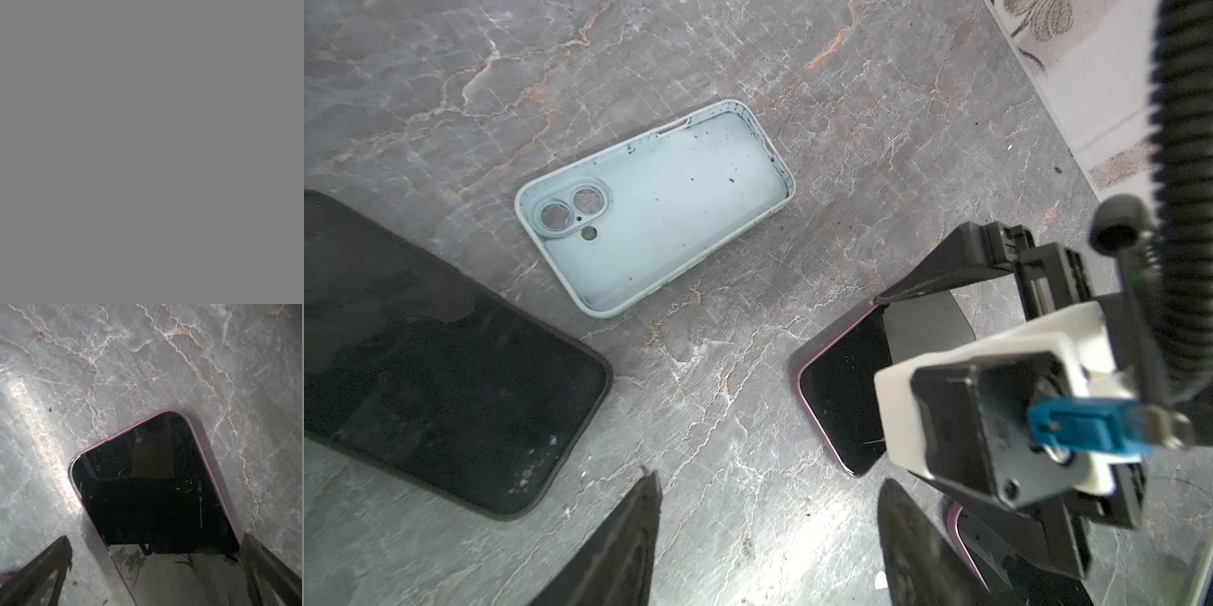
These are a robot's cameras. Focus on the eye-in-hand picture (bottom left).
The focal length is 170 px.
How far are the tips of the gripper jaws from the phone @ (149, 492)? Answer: The gap is 2.7 cm.
